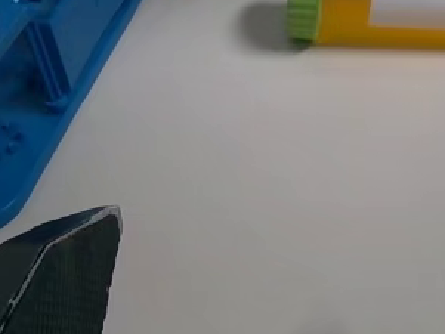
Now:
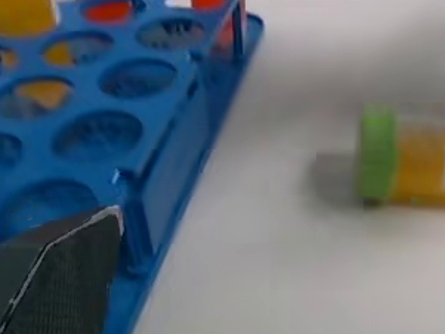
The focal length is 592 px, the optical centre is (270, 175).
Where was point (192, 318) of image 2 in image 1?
[111, 147]
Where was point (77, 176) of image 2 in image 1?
out of view
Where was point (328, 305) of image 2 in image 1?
[247, 133]
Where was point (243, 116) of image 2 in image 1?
out of view
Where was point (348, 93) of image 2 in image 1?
out of view
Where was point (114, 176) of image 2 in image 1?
out of view
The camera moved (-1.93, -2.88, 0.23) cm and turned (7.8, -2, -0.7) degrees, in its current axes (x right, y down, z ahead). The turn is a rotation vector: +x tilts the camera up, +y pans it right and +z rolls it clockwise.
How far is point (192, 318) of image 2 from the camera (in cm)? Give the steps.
Same point in image 1: (111, 147)
Lens distortion: small
Corrected for the turn = (111, 147) rotated by (-7.8, 2, 0.7) degrees = (132, 226)
Disparity in y = 226 − 318 = -92 px
Pixels from centre = 226 − 175 = 51 px
Depth = (focal length × move down − pixels from centre × move ahead) / disparity = (592 × (-2.88) − 51 × 0.23) / (-92) = (-1704.96 − 11.73) / (-92) = -1716.69 / (-92) = 18.7 cm
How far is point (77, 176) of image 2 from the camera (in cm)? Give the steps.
Same point in image 1: out of view, so can't triangulate
Estimated depth ≈ 17.1 cm
